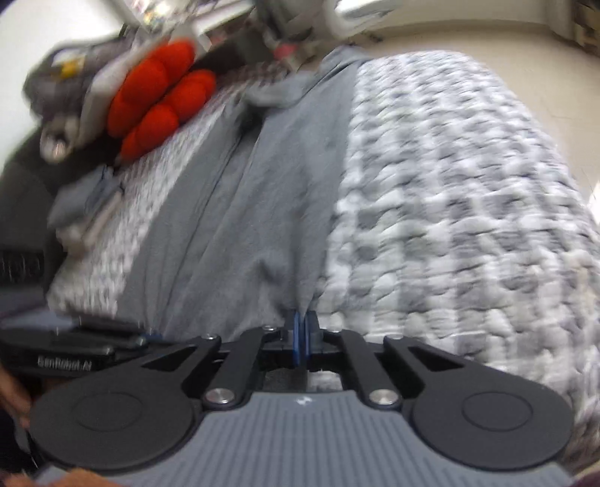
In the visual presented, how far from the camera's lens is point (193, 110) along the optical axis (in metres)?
0.675

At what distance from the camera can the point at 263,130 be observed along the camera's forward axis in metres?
0.347

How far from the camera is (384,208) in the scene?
0.652 feet

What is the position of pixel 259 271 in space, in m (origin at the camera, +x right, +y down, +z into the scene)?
(-0.032, 0.017, 0.212)

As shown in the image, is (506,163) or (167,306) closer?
(506,163)

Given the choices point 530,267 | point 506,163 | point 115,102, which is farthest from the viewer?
point 115,102

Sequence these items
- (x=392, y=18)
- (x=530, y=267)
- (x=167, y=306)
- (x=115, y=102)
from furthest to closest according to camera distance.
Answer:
(x=392, y=18), (x=115, y=102), (x=167, y=306), (x=530, y=267)

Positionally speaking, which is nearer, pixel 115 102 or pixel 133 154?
pixel 115 102

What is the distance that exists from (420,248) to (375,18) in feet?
3.036

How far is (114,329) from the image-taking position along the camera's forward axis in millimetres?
170

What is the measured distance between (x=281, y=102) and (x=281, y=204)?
0.670 ft

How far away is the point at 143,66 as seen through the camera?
55.8 centimetres

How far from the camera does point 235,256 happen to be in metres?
0.235

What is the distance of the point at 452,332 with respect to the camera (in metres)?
0.131

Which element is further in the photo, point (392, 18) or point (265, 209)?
point (392, 18)

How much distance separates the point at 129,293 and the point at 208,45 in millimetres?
1408

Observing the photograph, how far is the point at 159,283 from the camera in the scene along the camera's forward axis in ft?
0.882

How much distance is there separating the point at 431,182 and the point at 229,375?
7.60 inches

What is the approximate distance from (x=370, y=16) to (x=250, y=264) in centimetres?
92.4

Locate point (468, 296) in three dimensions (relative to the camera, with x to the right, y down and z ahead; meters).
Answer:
(0.095, 0.027, 0.137)

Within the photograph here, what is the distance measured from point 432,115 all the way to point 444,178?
97 millimetres

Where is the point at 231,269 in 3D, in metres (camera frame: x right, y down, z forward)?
(-0.059, 0.017, 0.228)

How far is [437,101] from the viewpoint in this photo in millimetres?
248
